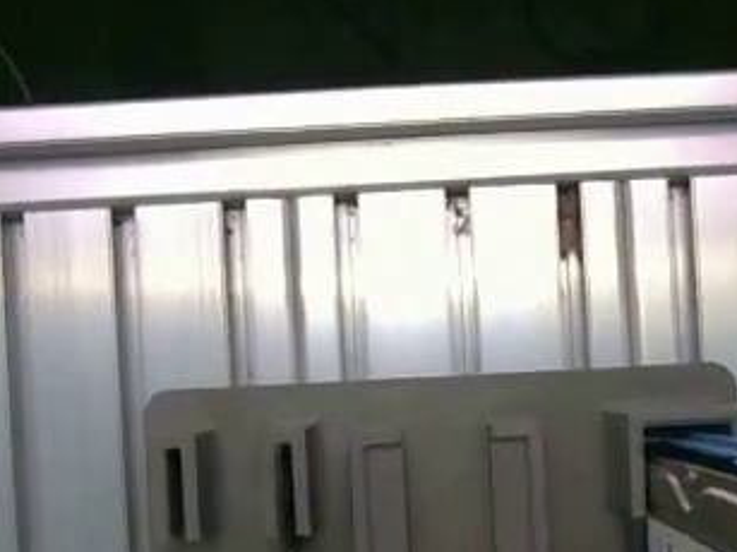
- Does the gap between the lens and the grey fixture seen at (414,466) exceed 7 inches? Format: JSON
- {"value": true}
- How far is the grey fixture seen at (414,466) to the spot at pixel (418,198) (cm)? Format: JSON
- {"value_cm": 9.5}
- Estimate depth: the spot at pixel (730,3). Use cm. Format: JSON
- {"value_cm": 119.0}
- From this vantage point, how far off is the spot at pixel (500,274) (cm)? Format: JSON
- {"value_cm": 33.9}
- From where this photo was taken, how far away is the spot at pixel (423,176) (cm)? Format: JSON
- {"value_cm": 34.7}
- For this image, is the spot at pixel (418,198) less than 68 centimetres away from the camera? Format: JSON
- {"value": true}
